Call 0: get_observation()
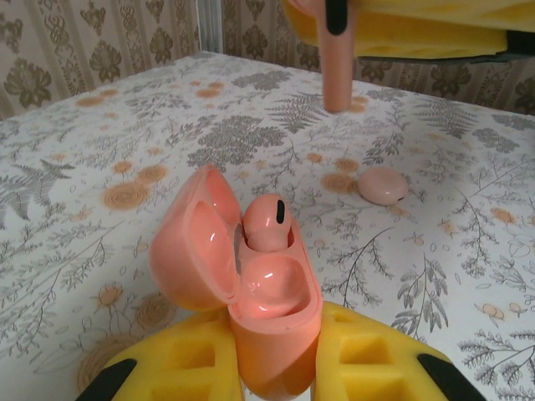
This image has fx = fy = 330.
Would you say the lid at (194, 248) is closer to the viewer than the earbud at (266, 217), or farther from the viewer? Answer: Closer
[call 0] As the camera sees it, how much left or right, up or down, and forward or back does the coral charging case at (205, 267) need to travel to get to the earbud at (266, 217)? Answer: 0.4 inches to the right; 0.3 inches up; 1.3 inches forward
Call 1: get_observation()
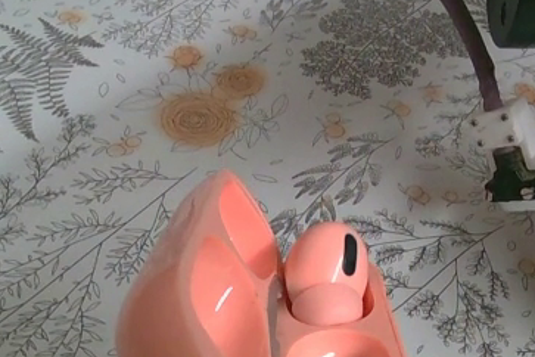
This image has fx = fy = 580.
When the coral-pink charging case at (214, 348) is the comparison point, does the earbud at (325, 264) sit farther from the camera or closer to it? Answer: Farther
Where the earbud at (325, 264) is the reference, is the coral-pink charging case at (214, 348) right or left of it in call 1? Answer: Left
